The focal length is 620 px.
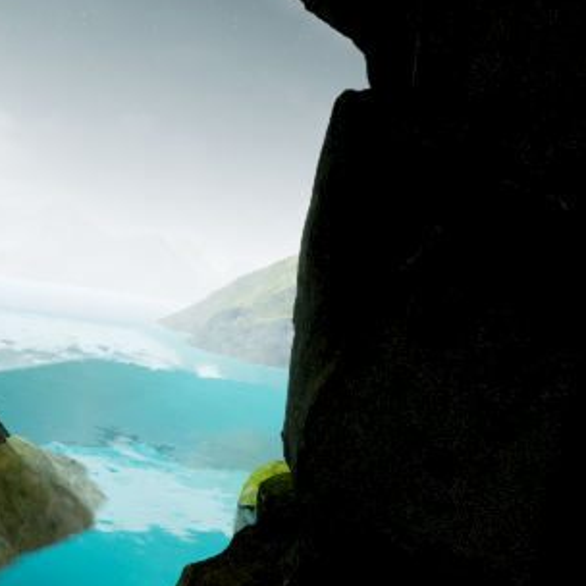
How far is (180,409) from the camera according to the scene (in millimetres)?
43175

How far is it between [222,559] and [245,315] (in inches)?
2112

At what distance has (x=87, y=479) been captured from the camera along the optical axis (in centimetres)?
1431

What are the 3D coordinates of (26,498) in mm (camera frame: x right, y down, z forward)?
(-4604, 3505, 11162)

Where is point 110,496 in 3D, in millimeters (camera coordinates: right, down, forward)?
(-4037, 4461, 14222)

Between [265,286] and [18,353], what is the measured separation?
29.4 m

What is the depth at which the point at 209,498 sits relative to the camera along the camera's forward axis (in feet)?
51.9

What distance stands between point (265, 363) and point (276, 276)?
98.0 feet

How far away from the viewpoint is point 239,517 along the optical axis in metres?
7.61

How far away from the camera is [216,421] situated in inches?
1690

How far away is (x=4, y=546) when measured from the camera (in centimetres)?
1029

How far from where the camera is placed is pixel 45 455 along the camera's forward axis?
40.4ft

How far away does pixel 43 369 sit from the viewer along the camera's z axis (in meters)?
70.0

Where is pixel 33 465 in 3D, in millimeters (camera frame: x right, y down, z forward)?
(-4761, 3131, 11838)

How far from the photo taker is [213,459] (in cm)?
3902
